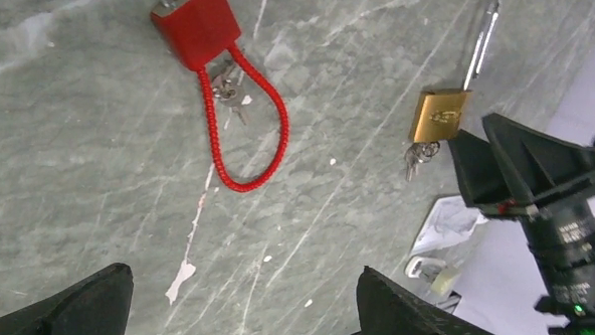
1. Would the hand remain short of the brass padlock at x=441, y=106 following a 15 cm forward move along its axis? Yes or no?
yes
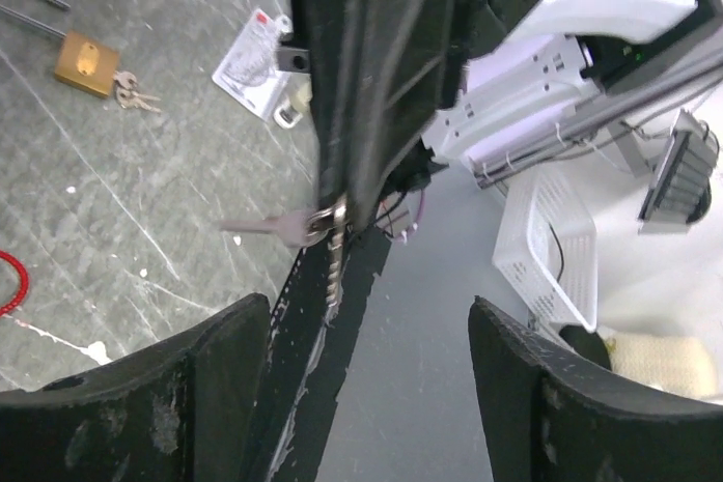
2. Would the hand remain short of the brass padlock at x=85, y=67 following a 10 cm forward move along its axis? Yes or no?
yes
